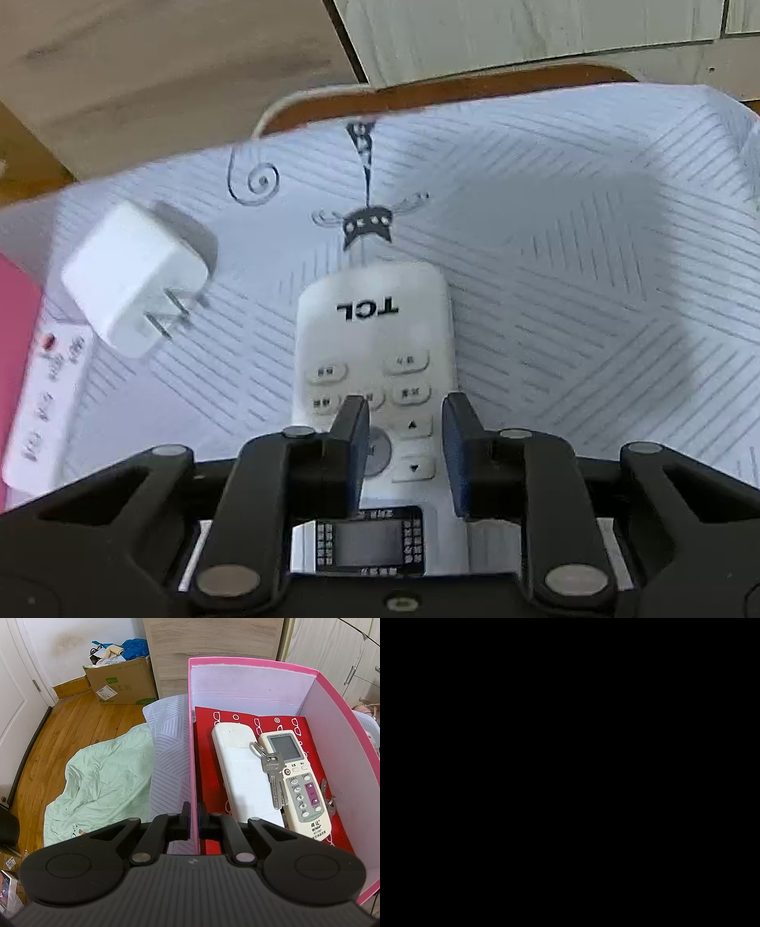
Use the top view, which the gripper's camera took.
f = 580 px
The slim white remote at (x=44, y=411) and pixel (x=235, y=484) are twenty-two centimetres apart.
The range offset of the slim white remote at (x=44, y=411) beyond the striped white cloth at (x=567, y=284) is five centimetres.
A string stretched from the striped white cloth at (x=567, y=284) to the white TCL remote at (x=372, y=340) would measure seven centimetres.
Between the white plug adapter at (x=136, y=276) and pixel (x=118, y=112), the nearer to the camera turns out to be the white plug adapter at (x=136, y=276).
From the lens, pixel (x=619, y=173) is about twenty-one centimetres away.
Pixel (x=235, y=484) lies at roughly eight centimetres from the camera.
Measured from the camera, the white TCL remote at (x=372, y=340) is eighteen centimetres away.
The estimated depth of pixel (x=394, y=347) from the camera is seventeen centimetres.
